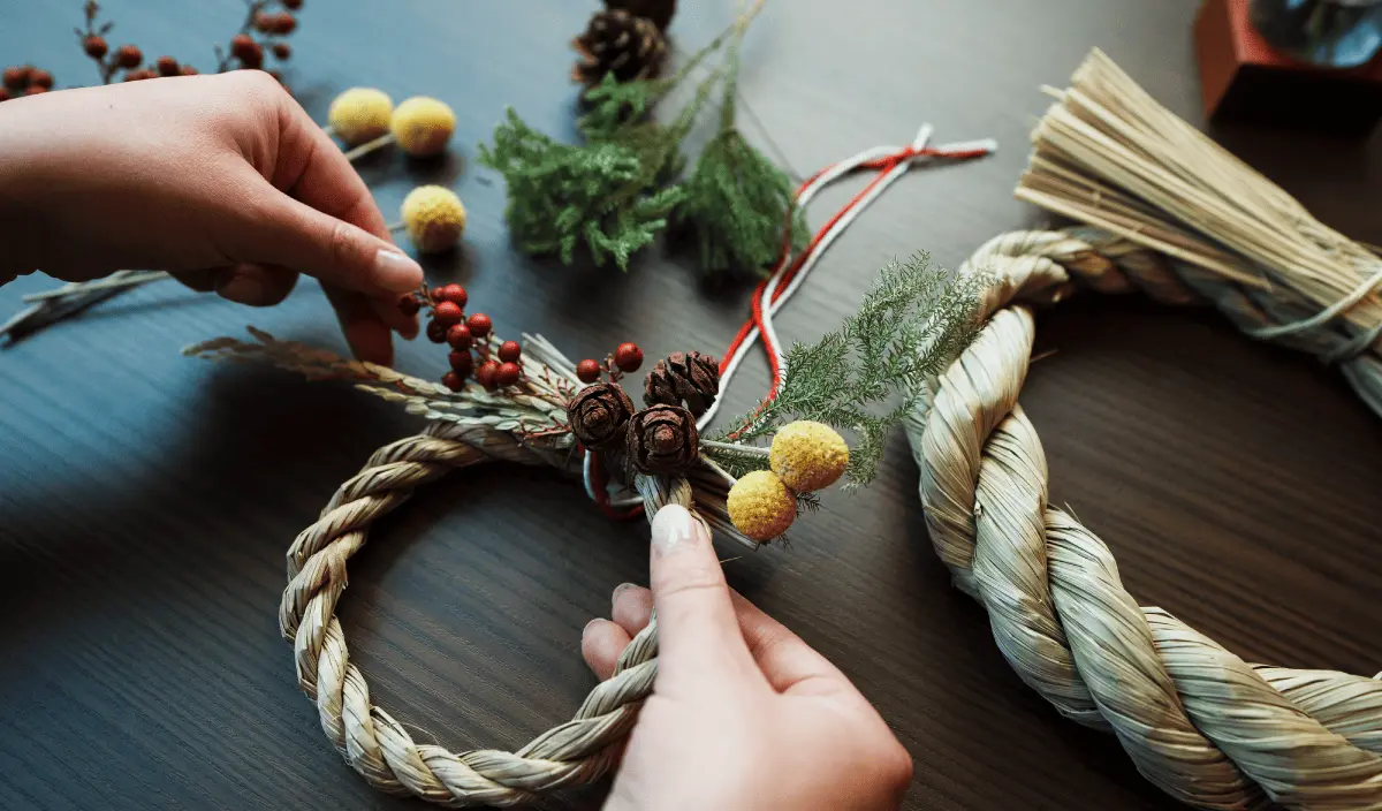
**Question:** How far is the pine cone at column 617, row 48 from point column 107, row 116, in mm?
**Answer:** 228

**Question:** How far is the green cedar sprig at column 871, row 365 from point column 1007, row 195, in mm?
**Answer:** 179

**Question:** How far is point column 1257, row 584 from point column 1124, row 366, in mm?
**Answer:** 103

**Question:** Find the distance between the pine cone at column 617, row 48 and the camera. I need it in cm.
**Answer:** 56

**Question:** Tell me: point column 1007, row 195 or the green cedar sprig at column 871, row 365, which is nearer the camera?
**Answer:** green cedar sprig at column 871, row 365

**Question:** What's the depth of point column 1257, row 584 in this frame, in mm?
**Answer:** 453

